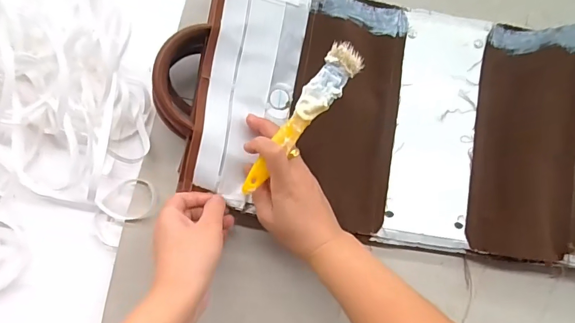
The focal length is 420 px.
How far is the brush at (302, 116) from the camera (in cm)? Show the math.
Opposite edges: (354, 47), (241, 191)
Physical size across the line of sight ≈ 16.1 cm
Size in the image = √((354 - 241)² + (191 - 47)²) = 183 px
Distance = focal length × physical size / size in the image = 420 × 16.1 / 183 = 37.0 cm
